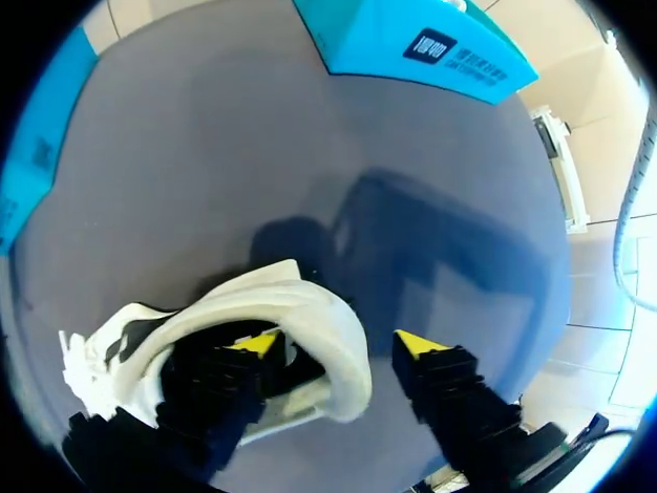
What's the distance to pixel 249,296 from the camera position? Give it in centimeters. Leave out the unit.
Answer:
9.2
Can you tell how far pixel 421,80 is from the camera? Give it in centimeters. Leave out the unit.
Answer:
22.3
What depth would a depth sensor at the camera report for pixel 403,161? Give it in centimeters. Leave out the unit.
Answer:
21.1
Can you tell how far pixel 474,164 is from the camera? Give it in centimeters. Leave out the unit.
Answer:
24.3
